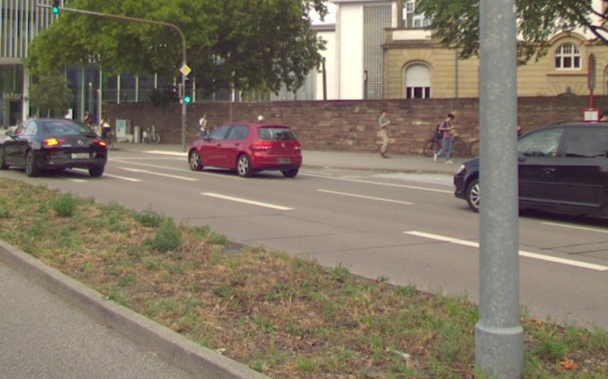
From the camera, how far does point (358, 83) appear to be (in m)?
72.2

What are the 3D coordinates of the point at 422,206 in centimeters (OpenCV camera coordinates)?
(224, 30, 1442)

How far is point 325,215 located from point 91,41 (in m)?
28.3

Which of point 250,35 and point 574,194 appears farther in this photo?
point 250,35

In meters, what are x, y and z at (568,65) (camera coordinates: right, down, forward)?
(17.17, -7.90, 48.70)

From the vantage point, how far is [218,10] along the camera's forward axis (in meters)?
37.7

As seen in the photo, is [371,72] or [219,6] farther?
[371,72]

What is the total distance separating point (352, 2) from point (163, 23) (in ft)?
131

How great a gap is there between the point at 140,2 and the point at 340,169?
15.6m

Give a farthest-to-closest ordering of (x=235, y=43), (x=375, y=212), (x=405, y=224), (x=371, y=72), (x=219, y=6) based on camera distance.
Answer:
1. (x=371, y=72)
2. (x=235, y=43)
3. (x=219, y=6)
4. (x=375, y=212)
5. (x=405, y=224)

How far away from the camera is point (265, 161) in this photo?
19106 millimetres

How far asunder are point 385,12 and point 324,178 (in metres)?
51.9

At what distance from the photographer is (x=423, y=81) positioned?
46221 mm

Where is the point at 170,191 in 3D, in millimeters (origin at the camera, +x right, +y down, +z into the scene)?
(-2830, 32, 15645)

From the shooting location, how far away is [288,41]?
149 ft

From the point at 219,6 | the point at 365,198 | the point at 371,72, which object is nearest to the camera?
the point at 365,198

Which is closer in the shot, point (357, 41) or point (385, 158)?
point (385, 158)

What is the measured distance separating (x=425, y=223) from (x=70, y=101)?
2493 inches

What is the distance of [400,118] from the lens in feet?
98.6

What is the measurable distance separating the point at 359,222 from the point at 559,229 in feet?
9.79

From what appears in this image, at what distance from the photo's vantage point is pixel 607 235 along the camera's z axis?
11.0 metres

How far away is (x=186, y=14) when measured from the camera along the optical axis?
35085 mm

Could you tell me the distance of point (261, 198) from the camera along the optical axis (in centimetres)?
1481
